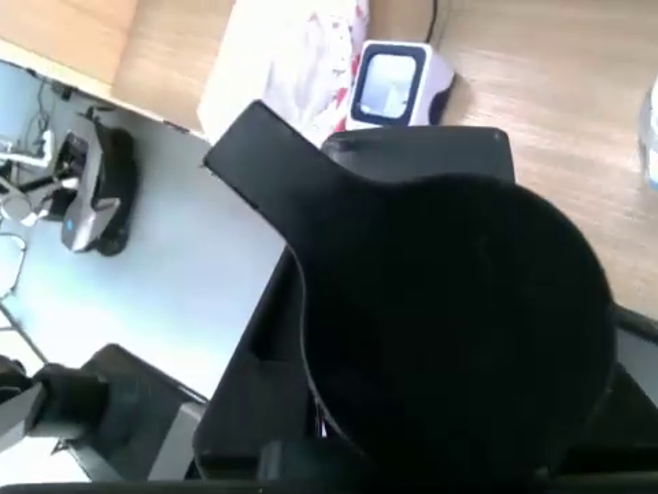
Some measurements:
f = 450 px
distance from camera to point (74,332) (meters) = 2.23
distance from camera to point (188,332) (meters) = 1.77
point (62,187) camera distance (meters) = 2.03
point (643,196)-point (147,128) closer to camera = point (643,196)
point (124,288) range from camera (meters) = 2.06
